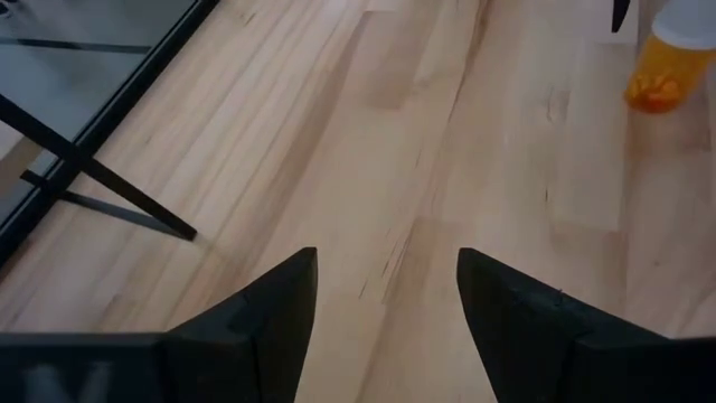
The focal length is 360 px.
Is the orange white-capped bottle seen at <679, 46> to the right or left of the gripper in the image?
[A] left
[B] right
[B]
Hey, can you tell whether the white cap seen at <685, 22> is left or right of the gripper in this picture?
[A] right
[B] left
[A]
